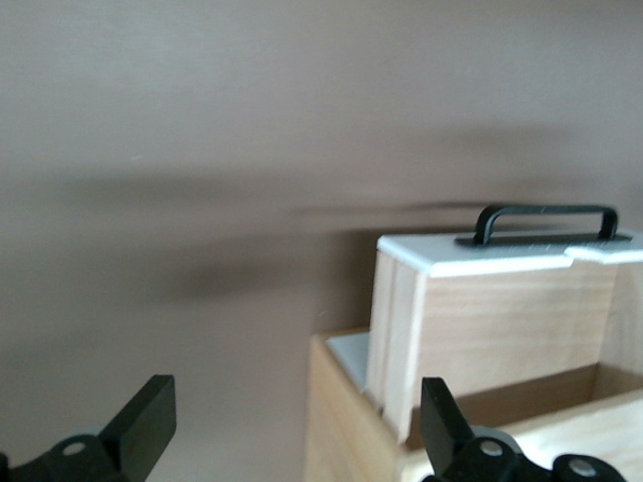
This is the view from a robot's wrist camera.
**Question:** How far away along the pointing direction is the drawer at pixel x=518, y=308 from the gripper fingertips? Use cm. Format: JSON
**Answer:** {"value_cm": 27.2}

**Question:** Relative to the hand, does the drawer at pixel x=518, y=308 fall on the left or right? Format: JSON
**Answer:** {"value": "right"}

